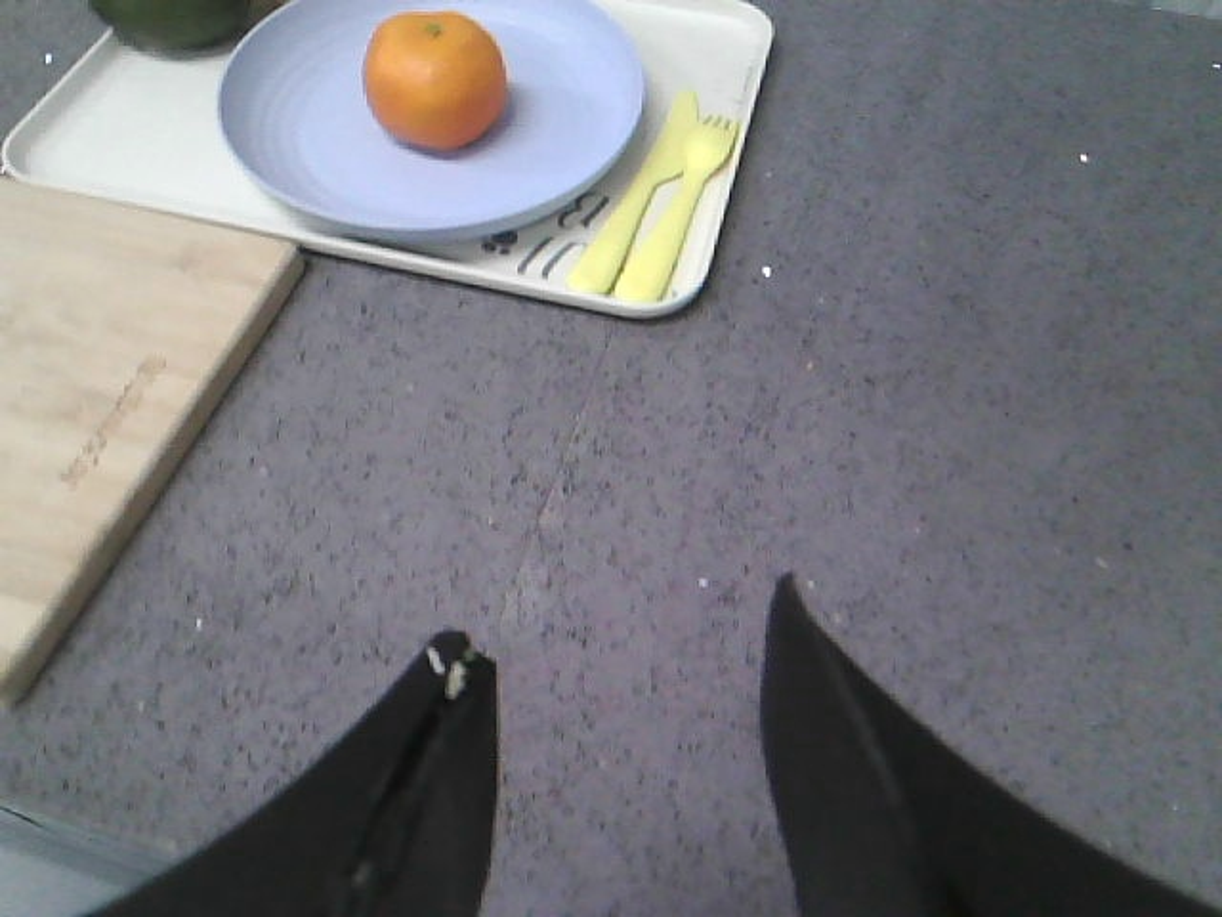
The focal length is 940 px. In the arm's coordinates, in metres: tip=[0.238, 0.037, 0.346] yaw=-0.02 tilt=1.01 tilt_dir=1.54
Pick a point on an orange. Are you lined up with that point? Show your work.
Orange: pixel (436, 79)
Going straight down, the gripper lands: below the picture
Offset right in the picture ≈ -0.084 m
Offset up in the picture ≈ 0.376 m
Picture right, in the arm's axes = (cos(yaw), sin(yaw)) = (cos(-0.02), sin(-0.02)) = (1.000, -0.020)
Picture up, in the arm's axes = (-sin(yaw), cos(yaw)) = (0.020, 1.000)
Move = offset right × picture right + offset up × picture up = -0.084 × (1.000, -0.020) + 0.376 × (0.020, 1.000) = (-0.076, 0.378) m
Goal = tip + move = (0.238, 0.037) + (-0.076, 0.378) = (0.162, 0.415) m
Length of the move = √((-0.076)² + 0.378²) = 0.386 m
Lined up (within 0.02 m)? 0.386 ≥ 0.02, so no
